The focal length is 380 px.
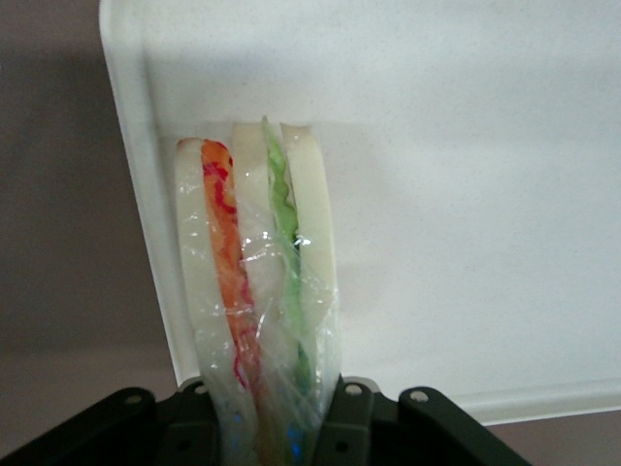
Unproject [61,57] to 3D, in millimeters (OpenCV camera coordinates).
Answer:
(-97, -69, 144)

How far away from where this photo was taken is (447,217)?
0.640 feet

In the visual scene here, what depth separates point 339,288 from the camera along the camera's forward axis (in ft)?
0.672

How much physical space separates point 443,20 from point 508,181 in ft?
0.276

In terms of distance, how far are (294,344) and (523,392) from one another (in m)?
0.234

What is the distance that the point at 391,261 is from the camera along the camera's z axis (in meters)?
0.202

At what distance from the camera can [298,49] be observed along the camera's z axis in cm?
15.1

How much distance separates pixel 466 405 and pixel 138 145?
261 mm

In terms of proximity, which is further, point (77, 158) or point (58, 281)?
point (58, 281)

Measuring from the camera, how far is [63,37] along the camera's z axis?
14.1cm

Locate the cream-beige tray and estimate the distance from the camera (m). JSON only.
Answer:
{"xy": [467, 193], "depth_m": 0.191}

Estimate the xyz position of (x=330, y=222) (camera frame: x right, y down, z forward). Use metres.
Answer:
(0.006, -0.005, 0.129)

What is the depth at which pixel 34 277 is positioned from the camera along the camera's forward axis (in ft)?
0.597

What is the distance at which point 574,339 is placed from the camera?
9.80 inches

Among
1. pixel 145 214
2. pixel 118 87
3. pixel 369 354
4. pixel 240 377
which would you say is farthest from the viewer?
pixel 369 354

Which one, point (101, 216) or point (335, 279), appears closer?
point (335, 279)

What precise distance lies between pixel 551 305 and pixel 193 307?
22.1 centimetres

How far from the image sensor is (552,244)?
0.212 metres

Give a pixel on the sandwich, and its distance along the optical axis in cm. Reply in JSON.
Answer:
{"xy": [258, 282], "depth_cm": 11.4}
